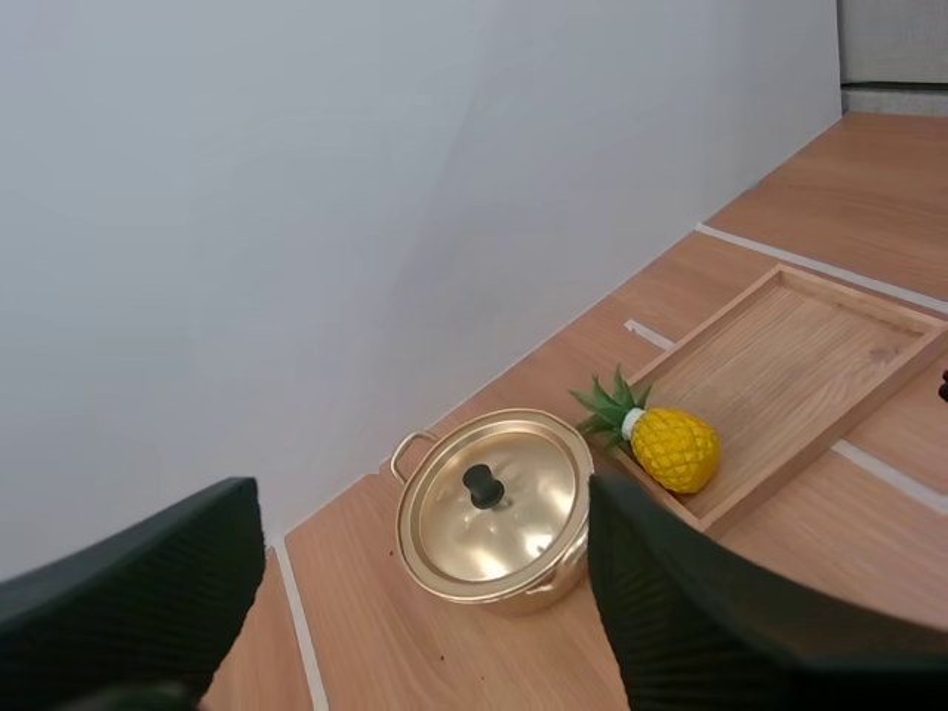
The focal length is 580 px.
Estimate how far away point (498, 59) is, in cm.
51.0
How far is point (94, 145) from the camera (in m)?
0.404
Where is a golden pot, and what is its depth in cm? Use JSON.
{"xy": [492, 532], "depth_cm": 42.5}
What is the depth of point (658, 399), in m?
0.531
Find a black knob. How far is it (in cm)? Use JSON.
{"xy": [485, 489], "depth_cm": 43.2}
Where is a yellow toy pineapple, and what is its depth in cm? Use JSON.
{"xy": [676, 448], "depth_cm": 42.2}
